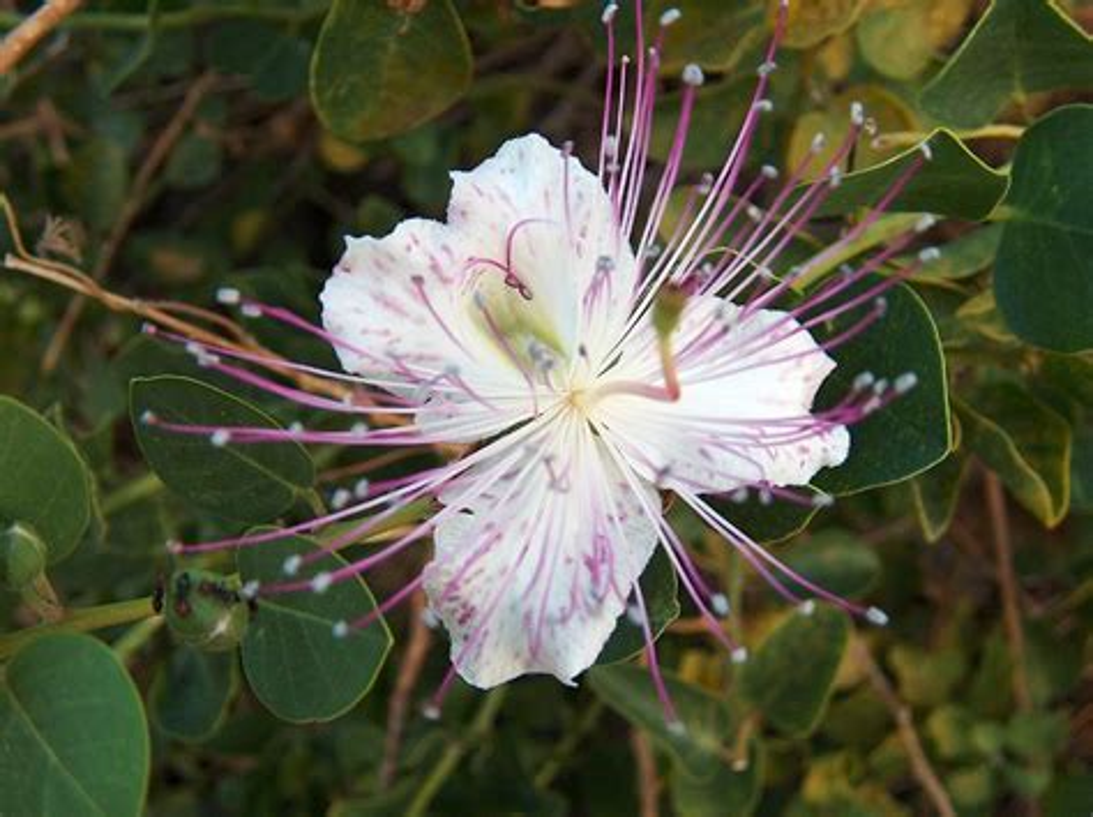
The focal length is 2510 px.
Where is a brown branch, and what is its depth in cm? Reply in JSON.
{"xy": [130, 208], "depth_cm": 36.5}
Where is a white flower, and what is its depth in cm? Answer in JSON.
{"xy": [563, 402], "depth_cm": 24.8}
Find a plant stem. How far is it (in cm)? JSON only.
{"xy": [1008, 589], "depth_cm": 34.9}
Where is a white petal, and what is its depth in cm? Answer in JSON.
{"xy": [540, 566], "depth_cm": 23.8}
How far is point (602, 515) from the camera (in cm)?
24.0
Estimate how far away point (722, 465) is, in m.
0.240
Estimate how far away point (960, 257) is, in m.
0.281
